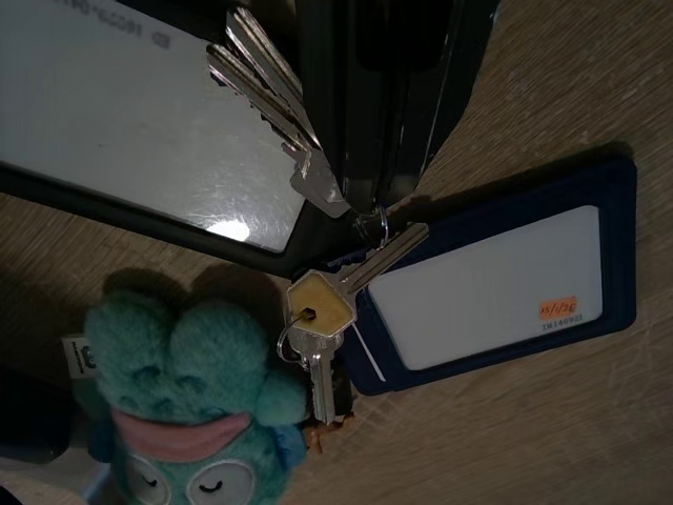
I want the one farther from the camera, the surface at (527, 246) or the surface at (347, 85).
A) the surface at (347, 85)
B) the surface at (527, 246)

B

